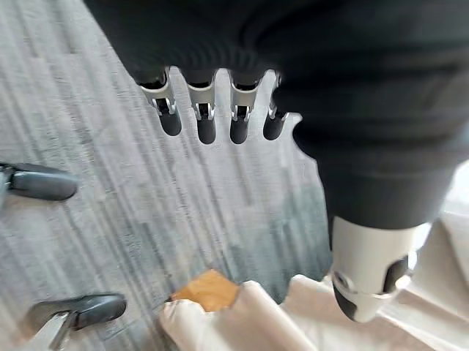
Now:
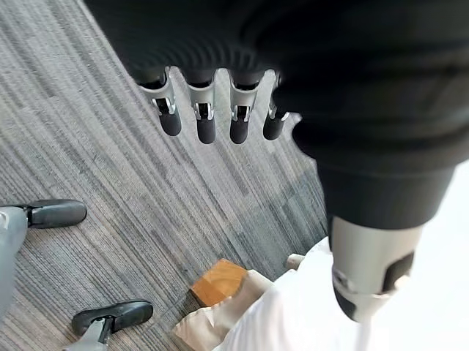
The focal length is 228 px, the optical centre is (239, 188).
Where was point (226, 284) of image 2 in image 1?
[212, 299]
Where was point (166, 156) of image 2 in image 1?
[178, 146]
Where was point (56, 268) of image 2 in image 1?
[27, 244]
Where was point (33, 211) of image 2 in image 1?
[16, 174]
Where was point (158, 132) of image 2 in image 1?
hidden
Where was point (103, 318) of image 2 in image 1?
[66, 313]
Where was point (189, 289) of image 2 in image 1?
[169, 298]
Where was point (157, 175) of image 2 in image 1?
[164, 164]
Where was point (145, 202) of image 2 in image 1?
[143, 190]
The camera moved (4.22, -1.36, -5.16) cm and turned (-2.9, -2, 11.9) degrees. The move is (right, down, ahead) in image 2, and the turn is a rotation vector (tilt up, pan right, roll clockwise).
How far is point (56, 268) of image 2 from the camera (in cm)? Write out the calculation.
Same point in image 1: (27, 244)
Lens distortion: small
Corrected for the turn = (27, 244) rotated by (2.9, 2, -11.9) degrees = (58, 270)
Shift in x = 58 - 56 = 2 px, too small to triangulate
Depth ≈ 50.3 cm
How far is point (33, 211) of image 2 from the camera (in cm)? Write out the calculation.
Same point in image 1: (16, 174)
Lens distortion: small
Corrected for the turn = (16, 174) rotated by (2.9, 2, -11.9) degrees = (32, 207)
Shift in y = 207 - 211 = -4 px, too small to triangulate
Depth ≈ 46.7 cm
